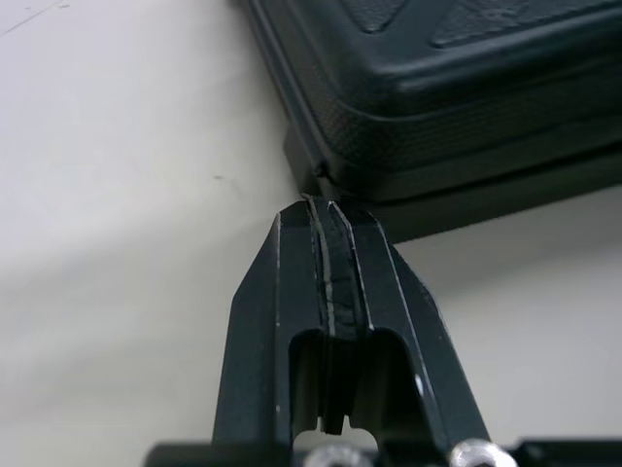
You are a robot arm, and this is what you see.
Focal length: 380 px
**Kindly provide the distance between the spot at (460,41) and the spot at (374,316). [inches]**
about 2.0 inches

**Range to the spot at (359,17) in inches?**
about 3.0 inches

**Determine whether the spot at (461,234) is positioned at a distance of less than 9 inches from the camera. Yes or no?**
yes

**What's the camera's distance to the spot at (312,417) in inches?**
about 2.5 inches

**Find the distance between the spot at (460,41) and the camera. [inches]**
about 2.7 inches

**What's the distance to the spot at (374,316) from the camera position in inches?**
about 2.3 inches

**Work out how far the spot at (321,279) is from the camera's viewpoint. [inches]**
about 2.5 inches

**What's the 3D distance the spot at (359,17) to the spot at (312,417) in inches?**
about 3.0 inches

